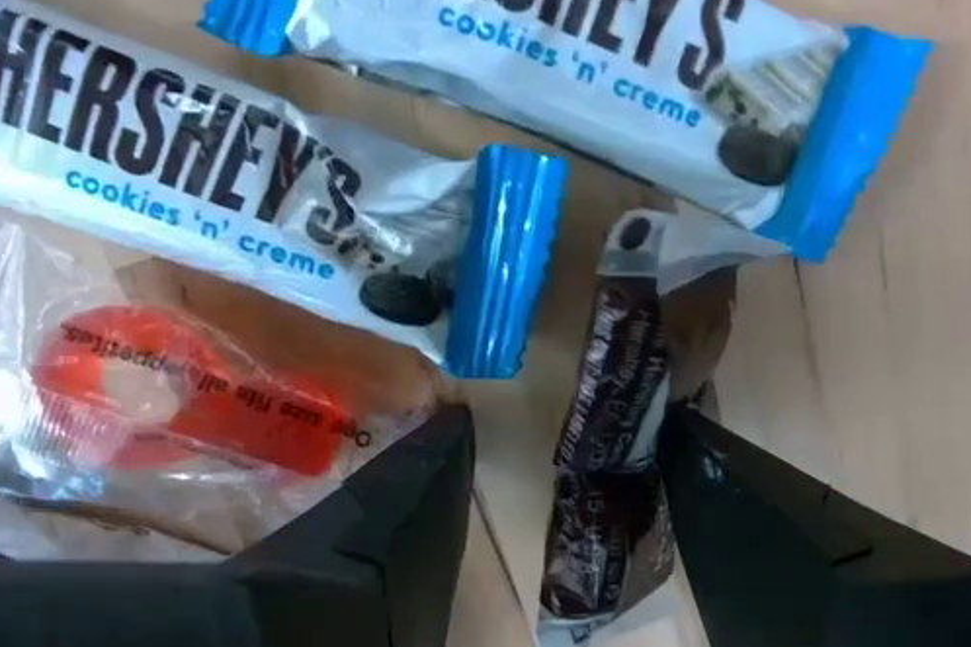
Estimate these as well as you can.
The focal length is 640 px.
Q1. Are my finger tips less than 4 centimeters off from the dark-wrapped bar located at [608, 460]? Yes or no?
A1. Yes

